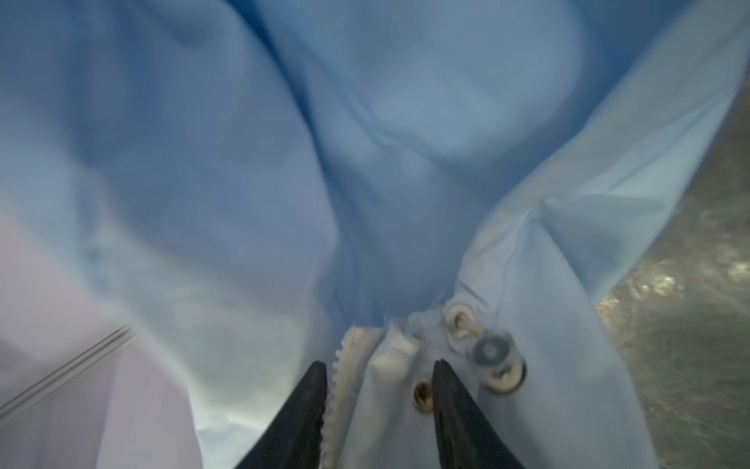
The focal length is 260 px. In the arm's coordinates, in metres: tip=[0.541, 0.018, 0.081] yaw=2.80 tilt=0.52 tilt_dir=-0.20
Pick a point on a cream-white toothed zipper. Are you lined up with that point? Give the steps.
Cream-white toothed zipper: pixel (350, 373)
Going straight down, the gripper lands at: (375, 375)
Gap right in the image ≈ -0.005 m
Gap up in the image ≈ 0.010 m
Image right, in the arm's axes = (cos(yaw), sin(yaw)) = (cos(2.80), sin(2.80)) = (-0.942, 0.335)
Image up, in the arm's axes = (-sin(yaw), cos(yaw)) = (-0.335, -0.942)
Move = gap right × image right + gap up × image up = -0.005 × (-0.942, 0.335) + 0.010 × (-0.335, -0.942) = (0.001, -0.011) m
New position = tip + move = (0.541, 0.018) + (0.001, -0.011) = (0.542, 0.007) m
Length of the move = √(0.001² + (-0.011)²) = 0.011 m
Lined up (within 0.02 m)? 0.011 < 0.02, so yes
